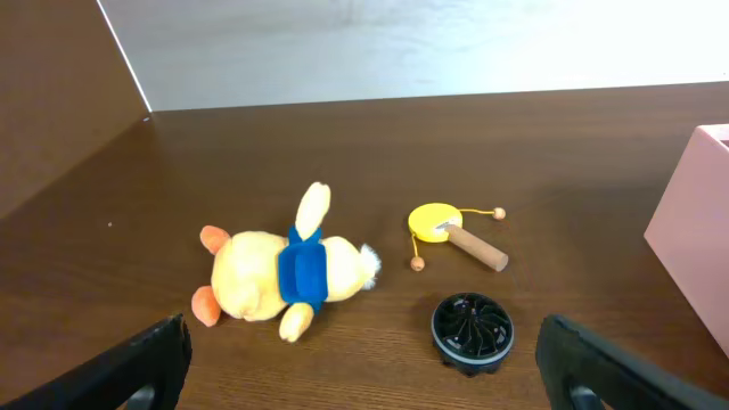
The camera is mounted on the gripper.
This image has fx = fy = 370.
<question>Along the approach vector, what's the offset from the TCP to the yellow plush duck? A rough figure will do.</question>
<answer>144mm</answer>
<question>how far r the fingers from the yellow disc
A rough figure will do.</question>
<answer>260mm</answer>
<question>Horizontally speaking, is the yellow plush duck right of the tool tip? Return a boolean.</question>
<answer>False</answer>
